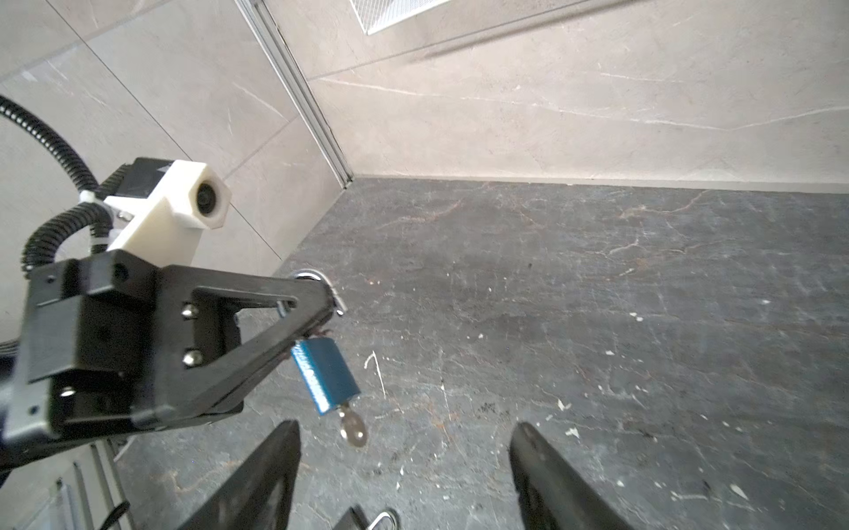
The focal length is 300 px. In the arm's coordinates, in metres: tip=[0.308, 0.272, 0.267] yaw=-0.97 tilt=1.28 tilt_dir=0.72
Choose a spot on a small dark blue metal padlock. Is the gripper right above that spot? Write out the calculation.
Small dark blue metal padlock: pixel (331, 385)
Where the gripper would land: below the picture
Error right in the picture ≈ -0.046 m
Error up in the picture ≈ 0.034 m
Picture right, in the arm's axes = (cos(yaw), sin(yaw)) = (cos(-0.97), sin(-0.97)) = (0.565, -0.825)
Picture up, in the arm's axes = (-sin(yaw), cos(yaw)) = (0.825, 0.565)
Move = error right · picture right + error up · picture up = -0.046 · (0.565, -0.825) + 0.034 · (0.825, 0.565) = (0.002, 0.057) m
Target = tip + move = (0.308, 0.272) + (0.002, 0.057) = (0.310, 0.329) m
Distance to move = √(0.002² + 0.057²) = 0.057 m
Lined up (within 0.02 m)? 0.057 ≥ 0.02, so no
